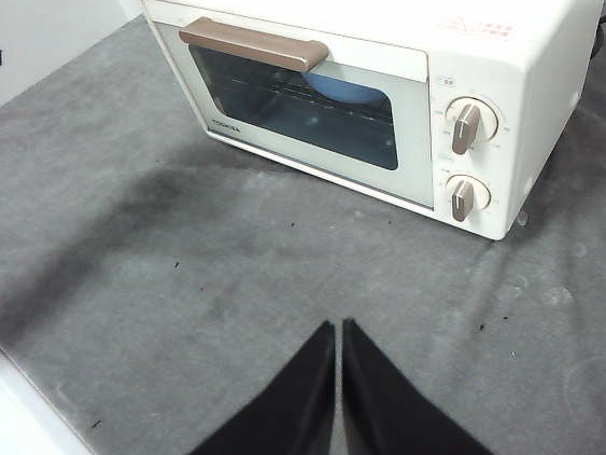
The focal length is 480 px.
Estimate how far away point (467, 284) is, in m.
0.423
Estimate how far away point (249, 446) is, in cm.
7.1
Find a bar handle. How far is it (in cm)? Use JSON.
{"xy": [287, 53], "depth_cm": 36.1}
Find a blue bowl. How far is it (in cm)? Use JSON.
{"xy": [340, 91], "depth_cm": 39.9}
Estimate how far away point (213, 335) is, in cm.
43.5
